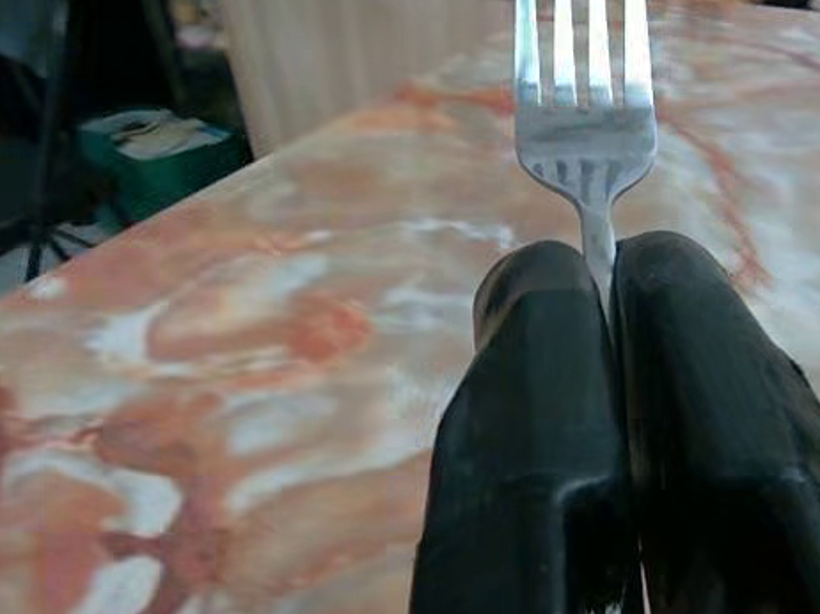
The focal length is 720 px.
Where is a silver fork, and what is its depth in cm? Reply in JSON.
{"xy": [590, 151], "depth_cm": 11.9}
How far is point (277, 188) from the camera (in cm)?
42.8
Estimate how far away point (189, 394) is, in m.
0.28
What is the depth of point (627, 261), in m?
0.10
